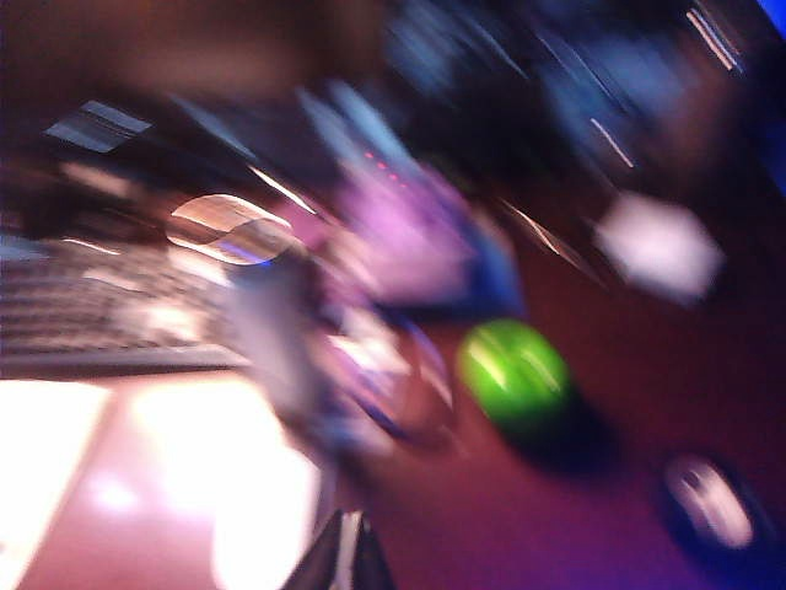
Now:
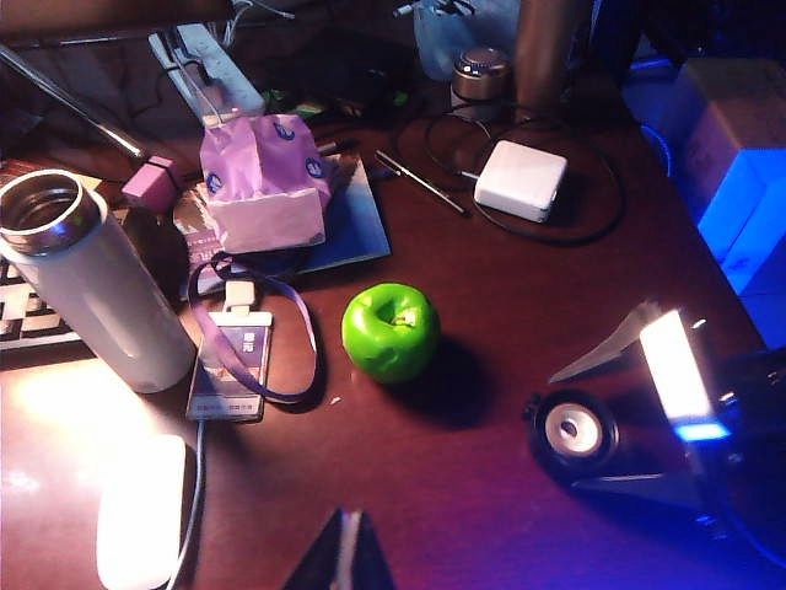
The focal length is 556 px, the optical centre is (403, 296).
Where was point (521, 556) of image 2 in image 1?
out of view
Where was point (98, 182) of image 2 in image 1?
hidden
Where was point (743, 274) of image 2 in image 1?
out of view
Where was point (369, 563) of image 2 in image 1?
on the gripper
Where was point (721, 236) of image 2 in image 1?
out of view
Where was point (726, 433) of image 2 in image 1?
out of view
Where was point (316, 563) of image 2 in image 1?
on the gripper
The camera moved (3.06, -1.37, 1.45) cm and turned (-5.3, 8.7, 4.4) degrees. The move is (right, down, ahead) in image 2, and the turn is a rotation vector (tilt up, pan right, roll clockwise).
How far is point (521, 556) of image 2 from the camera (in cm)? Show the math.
Same point in image 1: out of view, so can't triangulate
Depth: about 39.9 cm
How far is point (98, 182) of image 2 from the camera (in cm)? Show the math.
Same point in image 1: hidden, so can't triangulate
Depth: about 61.6 cm
